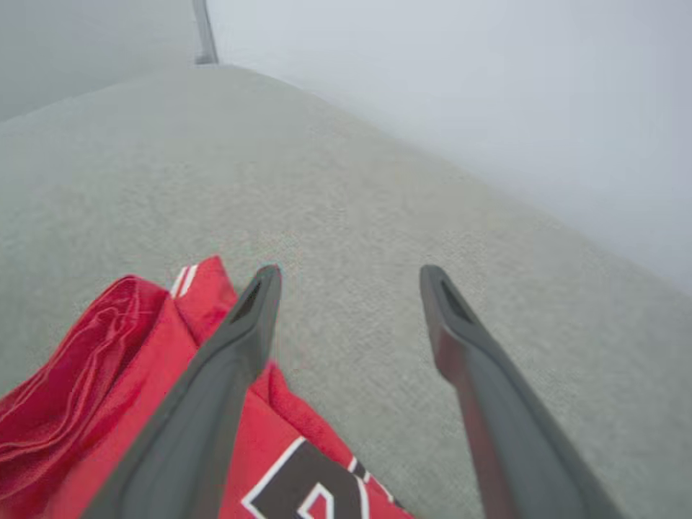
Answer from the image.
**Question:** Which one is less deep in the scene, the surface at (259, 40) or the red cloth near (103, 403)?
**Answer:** The red cloth near (103, 403)

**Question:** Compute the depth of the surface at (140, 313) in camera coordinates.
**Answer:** ~18.5 centimeters

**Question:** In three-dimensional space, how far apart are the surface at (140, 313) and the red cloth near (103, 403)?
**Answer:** ~4.6 centimeters

